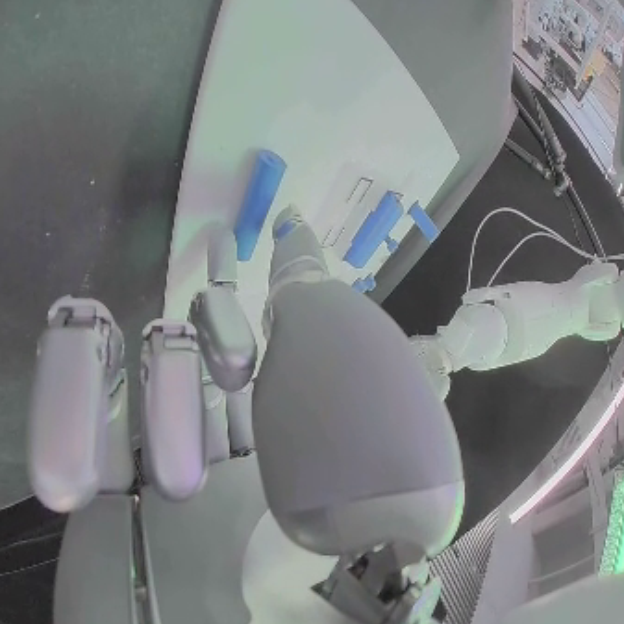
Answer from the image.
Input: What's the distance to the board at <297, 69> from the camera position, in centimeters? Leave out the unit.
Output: 8.7
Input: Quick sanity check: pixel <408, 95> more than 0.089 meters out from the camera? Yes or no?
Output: Yes.
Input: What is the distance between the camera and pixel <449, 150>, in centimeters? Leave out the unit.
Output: 27.5
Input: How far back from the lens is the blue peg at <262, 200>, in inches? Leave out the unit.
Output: 4.3
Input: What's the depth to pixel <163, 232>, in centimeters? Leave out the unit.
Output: 10.5
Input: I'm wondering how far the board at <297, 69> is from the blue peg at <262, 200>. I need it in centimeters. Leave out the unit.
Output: 5.0
